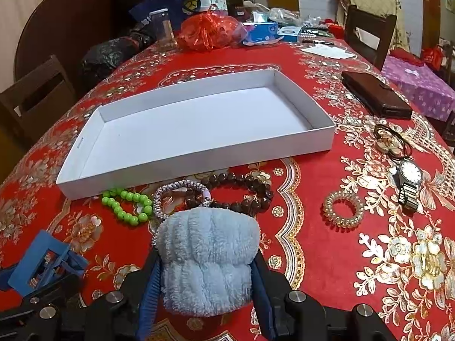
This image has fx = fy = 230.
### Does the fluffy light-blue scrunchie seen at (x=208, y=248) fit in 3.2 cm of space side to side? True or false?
False

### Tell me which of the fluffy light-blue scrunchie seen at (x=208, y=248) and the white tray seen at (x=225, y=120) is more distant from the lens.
white tray

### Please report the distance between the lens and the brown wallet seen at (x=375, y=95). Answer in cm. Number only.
28.4

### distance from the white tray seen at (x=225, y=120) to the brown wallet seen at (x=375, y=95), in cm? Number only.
27.1

